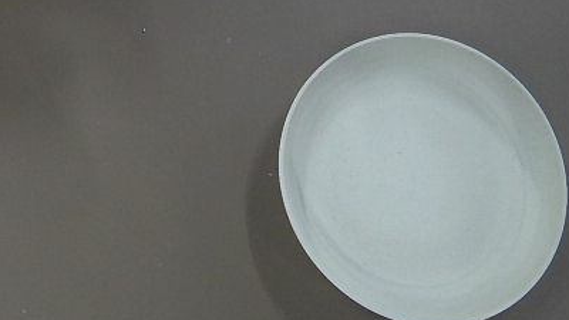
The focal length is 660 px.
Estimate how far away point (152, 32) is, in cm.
46.5
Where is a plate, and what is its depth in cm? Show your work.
Position in the image: (421, 175)
Opposite edges: (315, 72), (531, 287)
Span in pixels = √((531 − 315)² + (287 − 72)²) = 305 px
Actual span ≈ 20.0 cm
Depth = focal length × actual span ÷ span in pixels = 660 × 20.0 ÷ 305 = 43.3 cm
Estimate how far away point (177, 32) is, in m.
0.467
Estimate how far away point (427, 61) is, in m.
0.472
